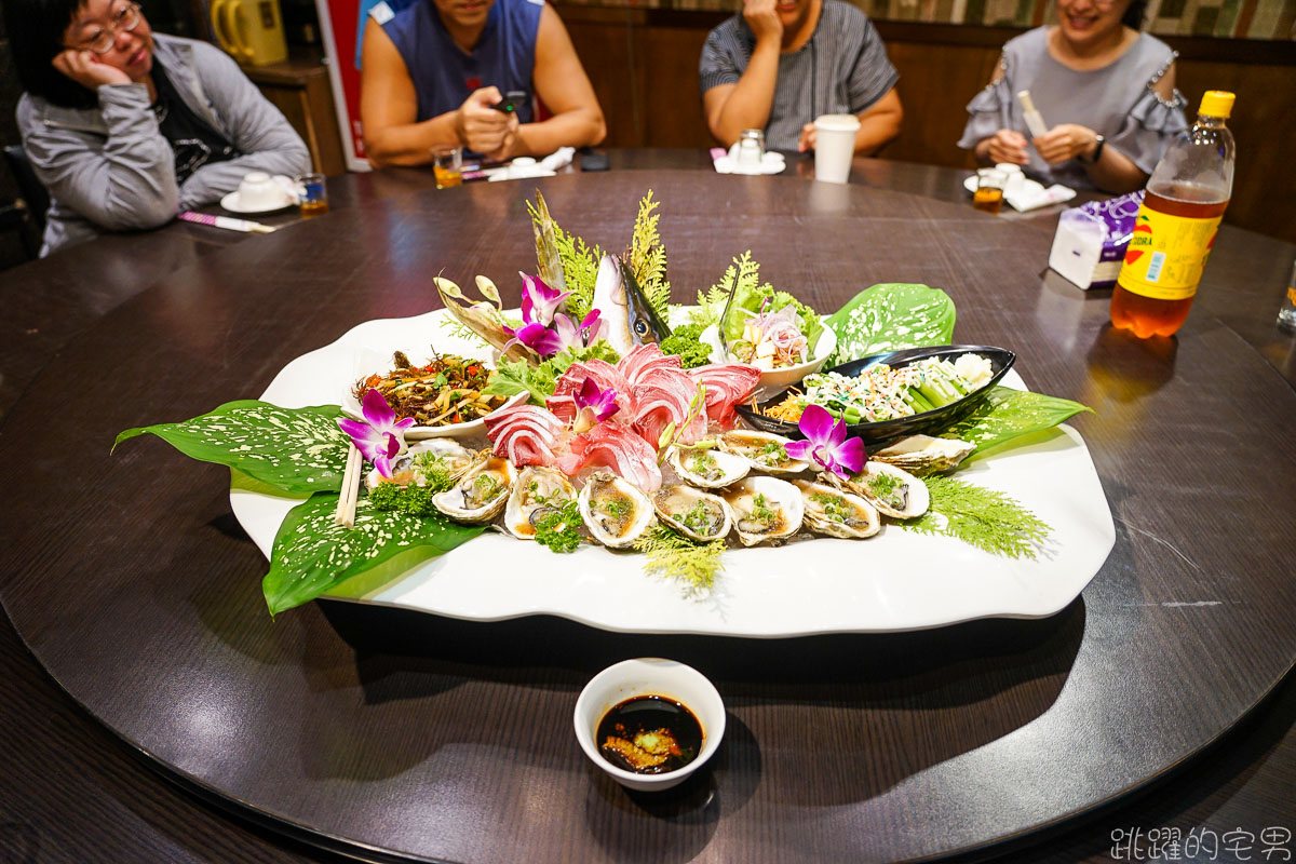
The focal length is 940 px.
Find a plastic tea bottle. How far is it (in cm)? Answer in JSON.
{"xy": [1177, 226], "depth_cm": 103.3}
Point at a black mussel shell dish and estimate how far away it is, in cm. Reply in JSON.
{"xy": [901, 422], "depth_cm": 80.1}
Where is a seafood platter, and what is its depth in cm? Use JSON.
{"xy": [662, 457], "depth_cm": 80.4}
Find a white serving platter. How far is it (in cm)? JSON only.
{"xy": [747, 576], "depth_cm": 70.2}
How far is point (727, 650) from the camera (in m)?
0.712
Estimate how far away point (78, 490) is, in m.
0.874
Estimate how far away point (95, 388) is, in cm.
104.3
